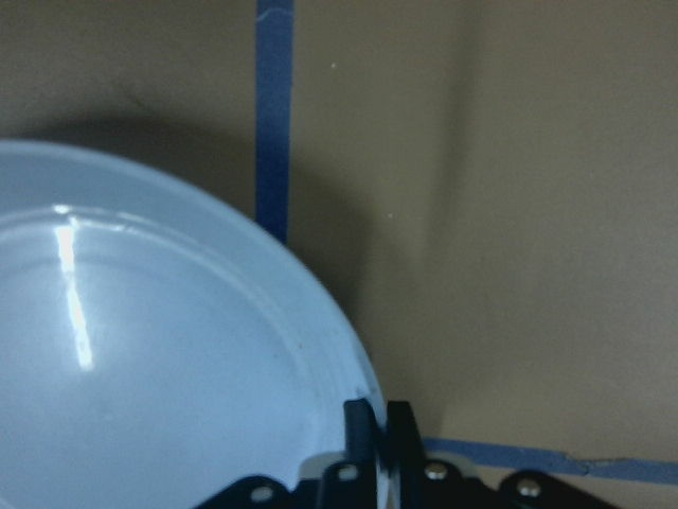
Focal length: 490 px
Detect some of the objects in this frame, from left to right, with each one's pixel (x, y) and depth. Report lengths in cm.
1. blue tape: [274, 19], 13.1 cm
2. blue tape: [551, 461], 17.3 cm

